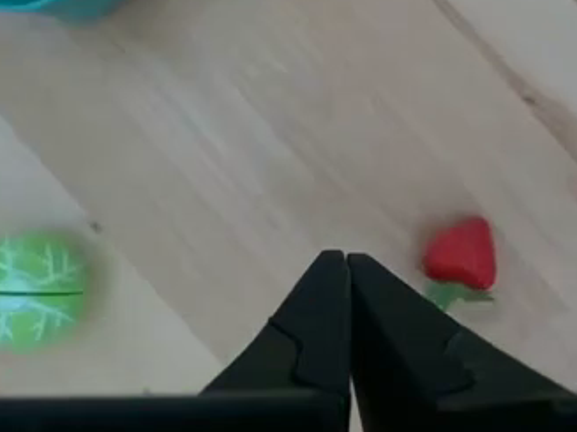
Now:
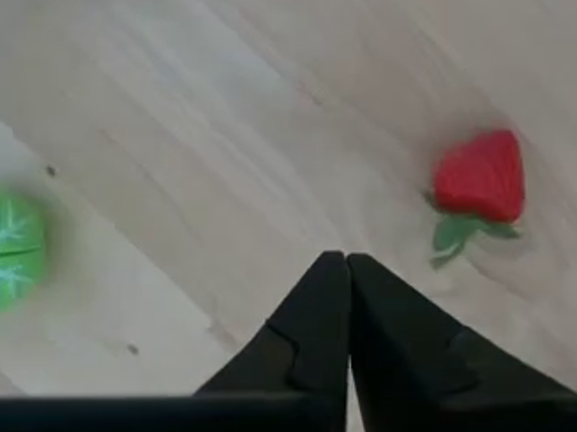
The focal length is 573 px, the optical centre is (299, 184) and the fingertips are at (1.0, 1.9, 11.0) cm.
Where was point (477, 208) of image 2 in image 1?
[460, 277]
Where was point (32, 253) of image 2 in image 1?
[77, 295]
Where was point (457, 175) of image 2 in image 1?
[445, 249]
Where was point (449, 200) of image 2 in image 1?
[438, 269]
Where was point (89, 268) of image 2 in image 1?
[119, 315]
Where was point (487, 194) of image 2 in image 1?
[469, 266]
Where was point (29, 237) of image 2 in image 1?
[77, 281]
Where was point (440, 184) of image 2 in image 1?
[430, 256]
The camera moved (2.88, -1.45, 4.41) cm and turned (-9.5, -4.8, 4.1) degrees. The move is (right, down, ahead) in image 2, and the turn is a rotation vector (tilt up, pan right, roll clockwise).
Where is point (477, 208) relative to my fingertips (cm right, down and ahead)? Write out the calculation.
Match in image 1: (460, 277)
Lens distortion: small
Corrected for the turn = (460, 277) rotated by (9.5, 4.8, -4.1) degrees = (514, 169)
Parallax in y = 169 − 208 = -39 px
Pixels from centre = 169 − 184 = -15 px
Depth = (focal length × move down − pixels from centre × move ahead) ÷ parallax = (573 × (-1.45) − (-15) × 4.41) ÷ (-39) = (-830.85 − (-66.15)) ÷ (-39) = -764.7 ÷ (-39) = 19.6 cm
Right of the camera = (x − centre x) × depth ÷ focal length = (477 − 299) × 19.6 ÷ 573 = 6.1 cm
Down from the camera = (y − centre y) × depth ÷ focal length = (208 − 184) × 19.6 ÷ 573 = 0.8 cm
Offset = (right, down, depth) − fingertips = (6.1, 0.8, 19.6) − (1.0, 1.9, 11.0) = (5.1, -1.1, 8.6) cm
Between the fingers? no
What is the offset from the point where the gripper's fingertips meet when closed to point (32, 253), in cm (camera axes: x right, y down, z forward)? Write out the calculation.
Match in image 1: (77, 295)
Lens distortion: small
Corrected for the turn = (77, 295) rotated by (9.5, 4.8, -4.1) degrees = (139, 210)
Parallax in x = 139 − 32 = 107 px
Pixels from centre = 139 − 299 = -160 px
Depth = (focal length × move right − pixels from centre × move ahead) ÷ parallax = (573 × 2.88 − (-160) × 4.41) ÷ 107 = (1650.24 − (-705.6)) ÷ 107 = 2355.84 ÷ 107 = 22.0 cm
Right of the camera = (x − centre x) × depth ÷ focal length = (32 − 299) × 22.0 ÷ 573 = -10.3 cm
Down from the camera = (y − centre y) × depth ÷ focal length = (253 − 184) × 22.0 ÷ 573 = 2.6 cm
Offset = (right, down, depth) − fingertips = (-10.3, 2.6, 22.0) − (1.0, 1.9, 11.0) = (-11.3, 0.7, 11.0) cm
Between the fingers? no
